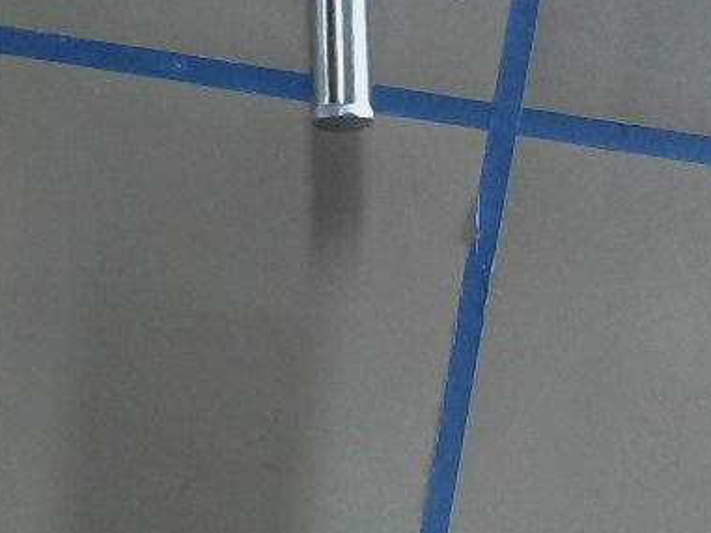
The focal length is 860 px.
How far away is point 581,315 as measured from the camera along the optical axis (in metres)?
0.309

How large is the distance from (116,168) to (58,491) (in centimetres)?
12.1

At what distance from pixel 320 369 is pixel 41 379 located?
0.103 metres

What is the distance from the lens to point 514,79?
308 mm

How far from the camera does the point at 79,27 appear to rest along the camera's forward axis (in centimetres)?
31.5

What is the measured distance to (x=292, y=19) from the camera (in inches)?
12.25

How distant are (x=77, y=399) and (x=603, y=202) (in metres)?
0.205

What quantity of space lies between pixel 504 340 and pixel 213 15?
0.157m

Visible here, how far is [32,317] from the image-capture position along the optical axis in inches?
12.60

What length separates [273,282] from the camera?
31.5cm

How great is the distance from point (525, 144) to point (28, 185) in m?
0.181

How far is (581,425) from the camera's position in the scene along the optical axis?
1.019 ft

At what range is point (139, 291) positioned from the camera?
31.8cm

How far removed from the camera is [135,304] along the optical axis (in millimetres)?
318

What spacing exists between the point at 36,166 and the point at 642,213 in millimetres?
220

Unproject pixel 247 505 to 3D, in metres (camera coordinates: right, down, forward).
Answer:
(-0.040, 0.088, 0.318)

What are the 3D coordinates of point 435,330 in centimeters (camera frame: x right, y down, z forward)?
(2.9, 2.3, 31.2)

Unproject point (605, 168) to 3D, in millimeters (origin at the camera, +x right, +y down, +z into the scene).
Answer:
(90, -35, 307)
